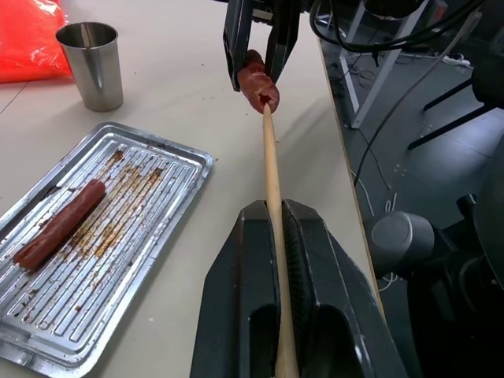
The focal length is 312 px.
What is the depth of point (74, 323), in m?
0.219
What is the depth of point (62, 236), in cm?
25.3
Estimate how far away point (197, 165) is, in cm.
33.6
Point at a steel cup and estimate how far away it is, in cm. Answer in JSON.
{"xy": [91, 63], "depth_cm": 32.9}
